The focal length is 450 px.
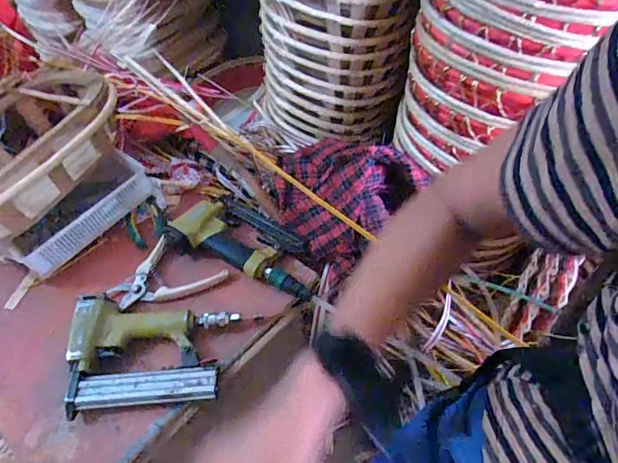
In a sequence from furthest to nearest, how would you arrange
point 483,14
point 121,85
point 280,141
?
point 280,141
point 121,85
point 483,14

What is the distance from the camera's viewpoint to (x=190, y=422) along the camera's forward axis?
0.562 meters

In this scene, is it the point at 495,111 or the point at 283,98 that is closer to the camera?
the point at 495,111

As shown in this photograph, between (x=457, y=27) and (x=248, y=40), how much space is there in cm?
103.5

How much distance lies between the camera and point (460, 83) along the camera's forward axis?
58.0 centimetres

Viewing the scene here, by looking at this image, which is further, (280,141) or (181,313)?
(280,141)

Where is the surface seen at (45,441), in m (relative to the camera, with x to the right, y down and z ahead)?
(-0.329, 0.263, 0.556)

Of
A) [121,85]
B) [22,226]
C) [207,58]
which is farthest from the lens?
[207,58]

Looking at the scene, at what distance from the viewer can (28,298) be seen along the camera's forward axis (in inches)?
27.74

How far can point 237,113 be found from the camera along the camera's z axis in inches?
38.97

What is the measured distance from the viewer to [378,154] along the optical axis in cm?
67.4

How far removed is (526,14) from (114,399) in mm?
664

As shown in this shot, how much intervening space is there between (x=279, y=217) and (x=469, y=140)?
312mm

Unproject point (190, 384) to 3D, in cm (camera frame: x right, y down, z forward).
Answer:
(-15.1, 19.4, 56.7)

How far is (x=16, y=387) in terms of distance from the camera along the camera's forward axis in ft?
1.981

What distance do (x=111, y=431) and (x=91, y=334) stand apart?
0.420ft

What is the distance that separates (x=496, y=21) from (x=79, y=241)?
68.1 cm

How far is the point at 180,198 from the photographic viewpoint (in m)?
0.815

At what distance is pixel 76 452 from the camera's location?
0.551 metres

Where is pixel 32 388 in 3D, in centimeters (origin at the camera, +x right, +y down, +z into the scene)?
(-37.5, 21.3, 60.5)

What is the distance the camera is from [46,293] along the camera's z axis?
71.3 centimetres

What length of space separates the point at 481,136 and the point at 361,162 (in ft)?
0.567

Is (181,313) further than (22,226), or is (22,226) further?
(22,226)
